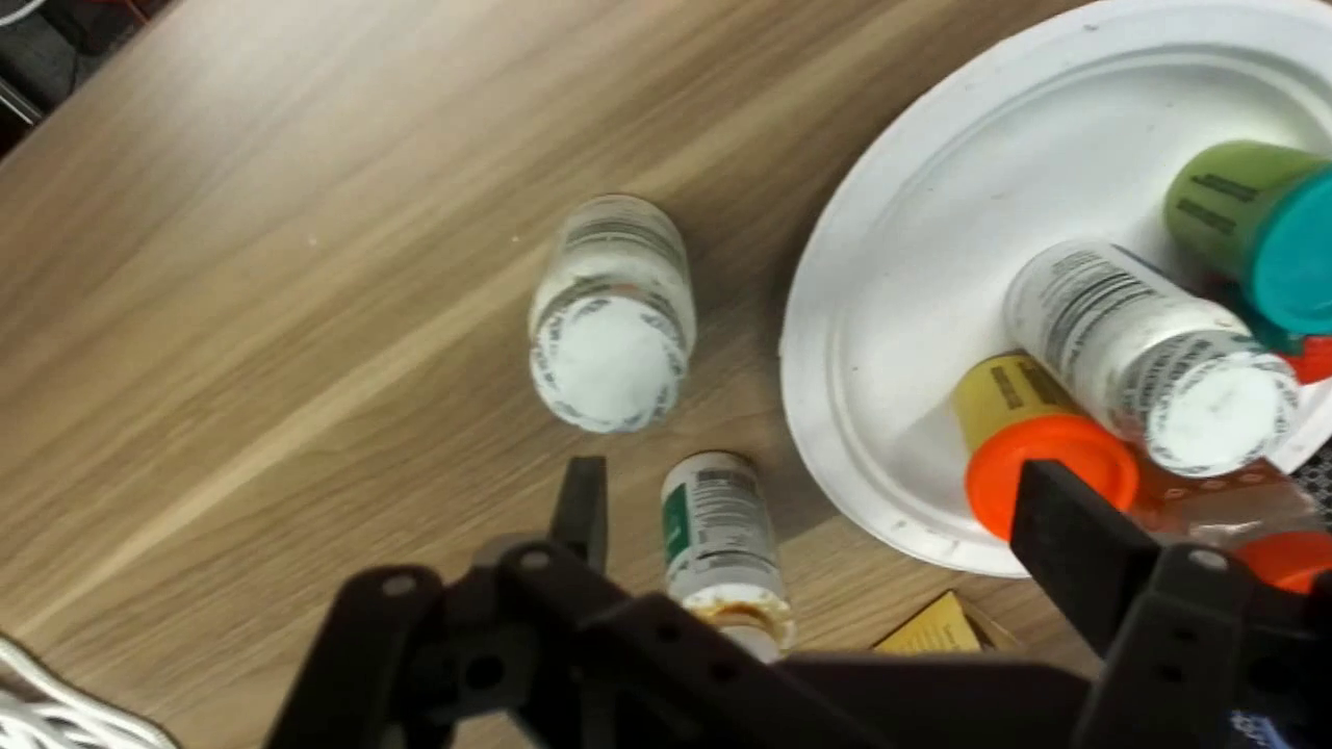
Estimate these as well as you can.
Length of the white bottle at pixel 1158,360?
9.2 centimeters
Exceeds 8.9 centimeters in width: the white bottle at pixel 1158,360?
no
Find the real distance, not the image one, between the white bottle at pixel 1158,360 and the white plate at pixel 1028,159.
8.2 centimeters
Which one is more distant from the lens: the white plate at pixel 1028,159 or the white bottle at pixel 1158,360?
the white plate
